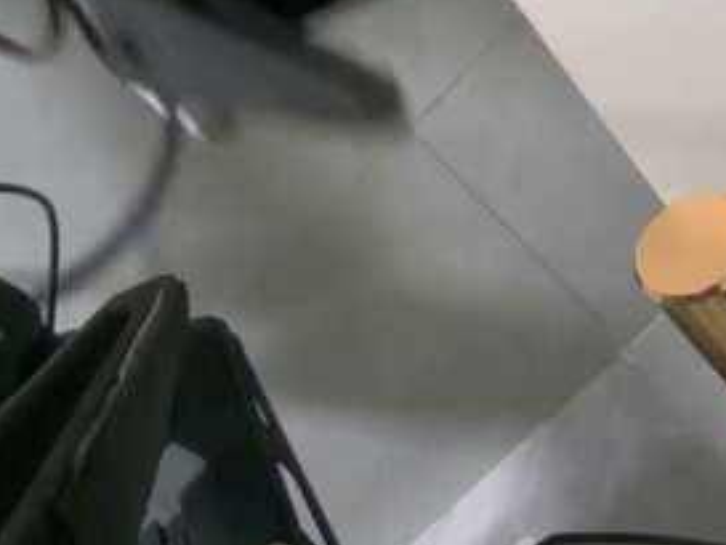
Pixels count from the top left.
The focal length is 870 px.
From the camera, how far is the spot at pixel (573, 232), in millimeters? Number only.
776
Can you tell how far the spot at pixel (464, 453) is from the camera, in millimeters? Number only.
936
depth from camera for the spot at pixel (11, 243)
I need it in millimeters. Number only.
682
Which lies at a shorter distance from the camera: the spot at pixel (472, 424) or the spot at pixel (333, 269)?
spot at pixel (333, 269)
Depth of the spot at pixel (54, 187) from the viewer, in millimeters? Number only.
656
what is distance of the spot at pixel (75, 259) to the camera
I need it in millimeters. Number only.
701
